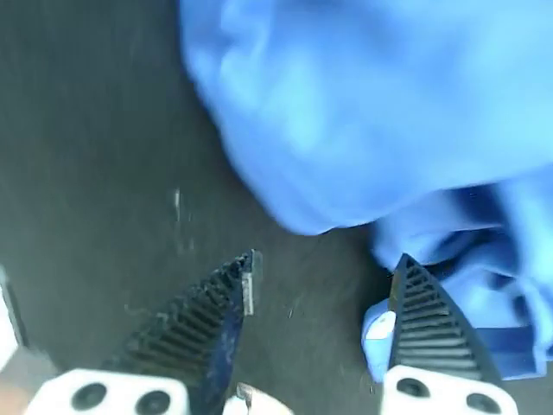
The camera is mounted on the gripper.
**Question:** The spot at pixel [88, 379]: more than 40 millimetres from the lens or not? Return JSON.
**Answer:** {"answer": true}

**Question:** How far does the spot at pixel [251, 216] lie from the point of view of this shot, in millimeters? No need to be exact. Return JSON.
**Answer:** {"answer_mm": 209}

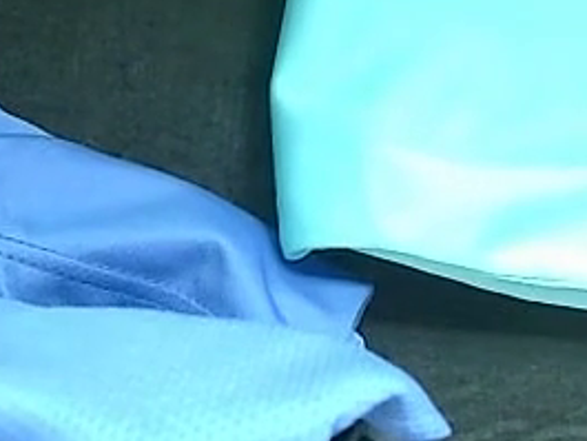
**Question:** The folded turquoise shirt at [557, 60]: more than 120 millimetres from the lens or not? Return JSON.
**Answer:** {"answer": true}

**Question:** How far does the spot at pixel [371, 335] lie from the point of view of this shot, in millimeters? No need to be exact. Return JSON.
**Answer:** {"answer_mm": 307}

